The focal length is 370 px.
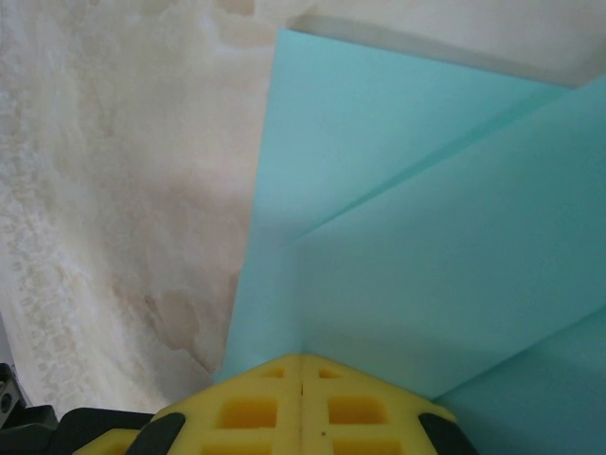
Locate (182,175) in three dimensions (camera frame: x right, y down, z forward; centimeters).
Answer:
(-3.6, -1.7, 11.2)

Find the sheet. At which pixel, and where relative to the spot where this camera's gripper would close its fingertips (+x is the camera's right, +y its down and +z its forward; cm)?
(426,209), offset (2.0, -3.9, -3.1)

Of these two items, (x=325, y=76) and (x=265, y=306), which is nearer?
(x=325, y=76)

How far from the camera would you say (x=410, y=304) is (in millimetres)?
69

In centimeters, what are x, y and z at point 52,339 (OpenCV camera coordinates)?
(-20.4, 8.8, 30.0)

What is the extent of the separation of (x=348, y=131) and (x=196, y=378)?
0.11m

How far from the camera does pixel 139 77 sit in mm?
116

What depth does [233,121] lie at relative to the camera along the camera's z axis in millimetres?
91

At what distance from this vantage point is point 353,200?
0.236 feet

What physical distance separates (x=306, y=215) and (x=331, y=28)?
3.6cm

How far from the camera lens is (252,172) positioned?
0.09m

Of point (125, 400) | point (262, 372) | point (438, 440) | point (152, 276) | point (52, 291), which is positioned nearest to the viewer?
point (438, 440)

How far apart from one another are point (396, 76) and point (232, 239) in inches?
2.38

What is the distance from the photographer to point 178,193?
4.56 inches

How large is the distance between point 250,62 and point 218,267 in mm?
57

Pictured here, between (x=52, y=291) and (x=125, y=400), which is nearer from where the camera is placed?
(x=125, y=400)

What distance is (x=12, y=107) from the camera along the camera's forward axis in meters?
0.22

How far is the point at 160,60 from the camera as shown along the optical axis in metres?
0.11
